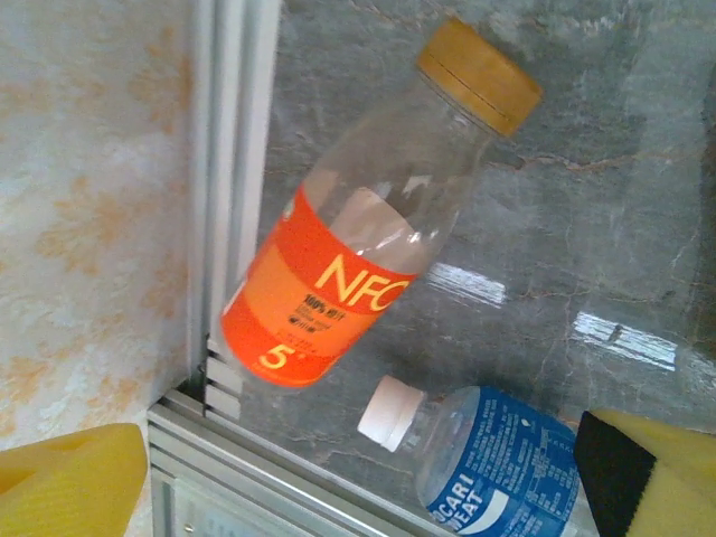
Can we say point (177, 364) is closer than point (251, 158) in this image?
No

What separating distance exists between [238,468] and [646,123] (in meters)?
0.340

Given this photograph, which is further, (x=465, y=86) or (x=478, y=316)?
(x=478, y=316)

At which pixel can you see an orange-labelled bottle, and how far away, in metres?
(352, 241), 0.150 metres

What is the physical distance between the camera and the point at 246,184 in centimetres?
22.9

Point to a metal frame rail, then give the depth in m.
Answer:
(229, 169), 0.239 m

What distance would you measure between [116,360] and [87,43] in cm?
19.4

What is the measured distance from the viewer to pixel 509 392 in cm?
21.9

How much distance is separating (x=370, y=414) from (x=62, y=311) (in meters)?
0.175

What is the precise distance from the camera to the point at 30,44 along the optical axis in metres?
0.175

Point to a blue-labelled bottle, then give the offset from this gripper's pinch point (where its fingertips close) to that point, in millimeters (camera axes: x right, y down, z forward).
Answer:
(509, 465), offset (61, 43, 80)

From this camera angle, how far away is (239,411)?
31.0 centimetres

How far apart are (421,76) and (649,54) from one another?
0.251ft

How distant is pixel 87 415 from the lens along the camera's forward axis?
0.286 metres

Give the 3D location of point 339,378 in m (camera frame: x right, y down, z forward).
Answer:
(-0.008, 0.064, 0.259)

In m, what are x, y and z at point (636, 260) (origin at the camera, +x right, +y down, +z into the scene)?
(0.111, -0.004, 0.171)

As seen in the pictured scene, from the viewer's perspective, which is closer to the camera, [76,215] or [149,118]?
[76,215]

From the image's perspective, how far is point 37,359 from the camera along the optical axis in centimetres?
23.2

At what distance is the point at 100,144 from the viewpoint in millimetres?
222

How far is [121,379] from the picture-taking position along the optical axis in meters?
0.306
